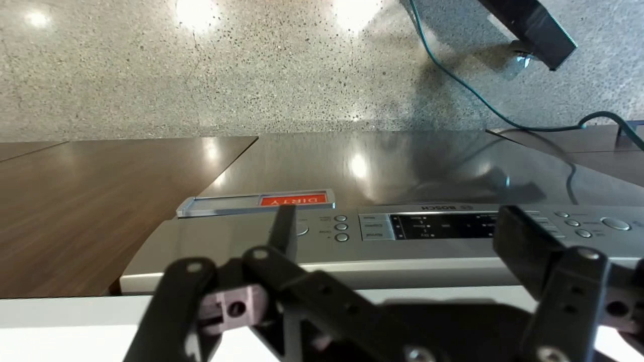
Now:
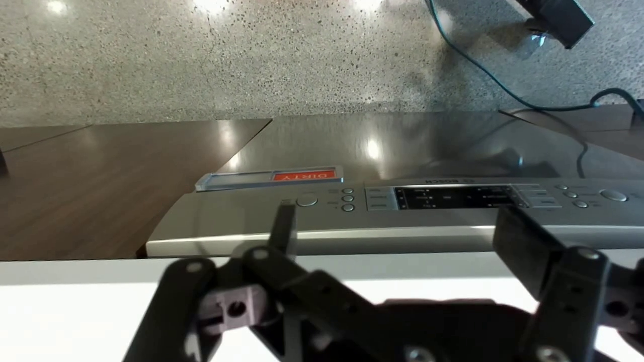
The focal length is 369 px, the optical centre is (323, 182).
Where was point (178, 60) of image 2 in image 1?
[162, 75]
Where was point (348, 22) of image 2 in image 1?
[336, 40]
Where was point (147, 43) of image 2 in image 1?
[129, 58]
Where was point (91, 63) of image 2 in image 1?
[69, 77]
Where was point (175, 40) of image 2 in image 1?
[159, 55]
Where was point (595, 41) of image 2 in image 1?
[578, 64]
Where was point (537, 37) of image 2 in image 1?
[522, 58]
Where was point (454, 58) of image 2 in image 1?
[441, 78]
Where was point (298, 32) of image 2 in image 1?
[285, 49]
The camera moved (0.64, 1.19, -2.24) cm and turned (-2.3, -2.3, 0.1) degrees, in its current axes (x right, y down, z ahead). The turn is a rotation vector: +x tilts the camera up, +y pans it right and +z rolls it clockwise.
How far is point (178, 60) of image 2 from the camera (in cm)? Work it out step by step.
Match in image 1: (162, 75)
Lens distortion: small
Without the rotation = (162, 75) rotated by (2.3, 2.3, -0.1) degrees = (177, 61)
Parallax in x = 177 - 178 = -1 px, too small to triangulate
Depth: about 106.4 cm
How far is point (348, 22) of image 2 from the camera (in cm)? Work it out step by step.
Match in image 1: (336, 40)
Lens distortion: small
Without the rotation = (336, 40) rotated by (2.3, 2.3, -0.1) degrees = (351, 22)
Parallax in x = 351 - 348 = 3 px, too small to triangulate
Depth: about 100.7 cm
